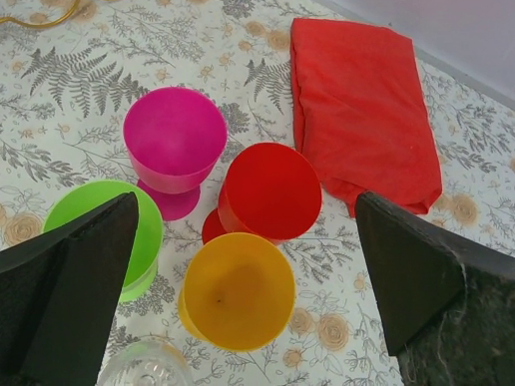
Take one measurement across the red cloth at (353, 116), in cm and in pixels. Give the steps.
Real size: about 20.1 cm
Opposite edges: (293, 119), (427, 113)
Apparent size = sqrt((427 - 293)^2 + (119 - 113)^2) = 134 px
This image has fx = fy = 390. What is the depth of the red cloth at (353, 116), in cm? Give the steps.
Distance = focal length * real size / apparent size = 390 * 20.1 / 134 = 58.5 cm
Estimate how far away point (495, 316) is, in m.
0.066
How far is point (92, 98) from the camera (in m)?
0.497
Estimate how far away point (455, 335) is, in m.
0.079
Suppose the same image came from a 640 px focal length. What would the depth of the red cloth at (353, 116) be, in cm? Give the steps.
Distance = focal length * real size / apparent size = 640 * 20.1 / 134 = 96.0 cm
